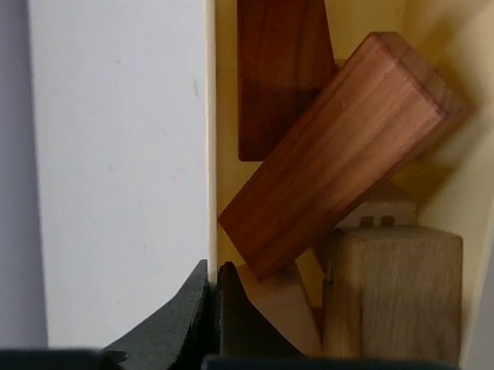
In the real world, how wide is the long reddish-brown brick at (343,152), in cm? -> Around 3 centimetres
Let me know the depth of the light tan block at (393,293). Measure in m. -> Around 0.12 metres
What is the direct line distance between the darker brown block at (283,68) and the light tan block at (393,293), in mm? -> Around 70 millimetres
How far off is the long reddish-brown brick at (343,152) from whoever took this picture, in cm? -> Around 12 centimetres
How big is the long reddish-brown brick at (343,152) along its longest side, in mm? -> Around 74 millimetres
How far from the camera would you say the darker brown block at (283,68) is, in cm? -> Around 13 centimetres
